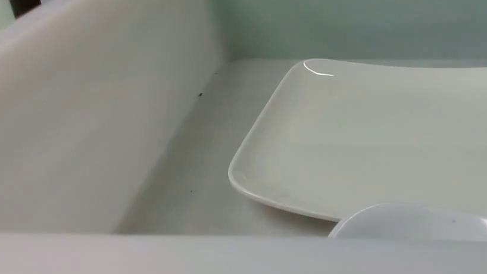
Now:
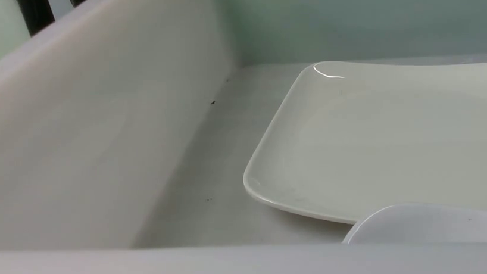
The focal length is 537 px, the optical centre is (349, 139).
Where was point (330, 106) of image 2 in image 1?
[319, 103]
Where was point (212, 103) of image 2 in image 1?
[200, 95]
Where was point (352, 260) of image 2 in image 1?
[339, 252]
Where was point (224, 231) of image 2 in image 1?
[206, 224]
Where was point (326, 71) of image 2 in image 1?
[316, 69]
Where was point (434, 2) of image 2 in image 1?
[426, 5]
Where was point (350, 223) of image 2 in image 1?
[335, 221]
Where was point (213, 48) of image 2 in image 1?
[203, 40]
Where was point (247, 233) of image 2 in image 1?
[231, 226]
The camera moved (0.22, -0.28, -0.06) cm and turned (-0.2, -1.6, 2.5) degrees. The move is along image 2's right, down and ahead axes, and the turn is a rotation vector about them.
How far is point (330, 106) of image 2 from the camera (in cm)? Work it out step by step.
Match in image 1: (319, 103)
Lens distortion: small
With the camera's turn undone = (319, 103) rotated by (0.2, 1.6, -2.5) degrees = (332, 102)
Parallax in y = 102 - 106 = -4 px, too small to triangulate
Estimated depth ≈ 52.2 cm
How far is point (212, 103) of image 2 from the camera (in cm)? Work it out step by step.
Match in image 1: (200, 95)
Lens distortion: small
With the camera's turn undone = (200, 95) rotated by (0.2, 1.6, -2.5) degrees = (214, 100)
Parallax in y = 100 - 103 = -3 px, too small to triangulate
Estimated depth ≈ 54.9 cm
